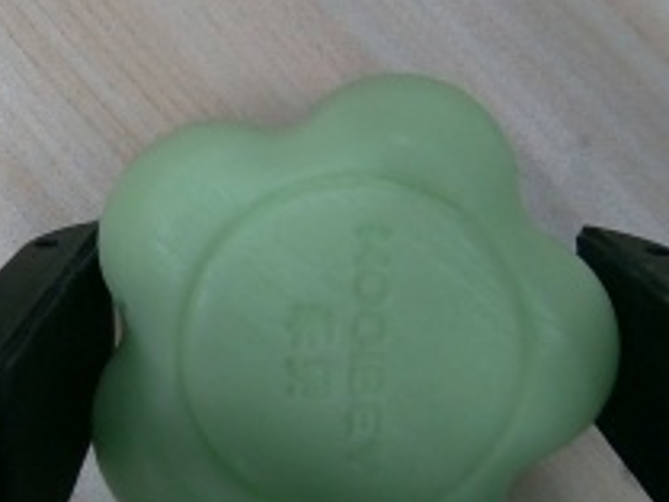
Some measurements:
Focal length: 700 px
which of the spot at pixel (x=577, y=190) and the green flower-shaped soap seen at (x=356, y=343) does the camera see from farther away
1) the spot at pixel (x=577, y=190)
2) the green flower-shaped soap seen at (x=356, y=343)
-> 1
How far is the spot at pixel (x=312, y=410) from the green flower-shaped soap seen at (x=356, y=343)?
-> 0.3in
how far away is the spot at pixel (x=139, y=426) from the camera in this shot
1) 1.5in
2) 0.4in
3) 0.8in
4) 2.8in
-> 4
Tell me the distance between the camera and the spot at pixel (x=593, y=17).
1) 4.5in
2) 9.2in
-> 1
Is the spot at pixel (x=404, y=17) less than 2in out from the lens?
1) Yes
2) No
-> 2
depth from camera for the spot at pixel (x=312, y=410)
1) 1.5in
2) 4.9in
3) 2.7in
4) 8.9in
-> 3
Depth of the spot at pixel (x=379, y=286) from the viewer?
1) 2.7in
2) 5.0in
-> 1
How far does the spot at pixel (x=164, y=161) lie from the point of view of this shot?
1) 2.7in
2) 4.6in
3) 7.9in
-> 1
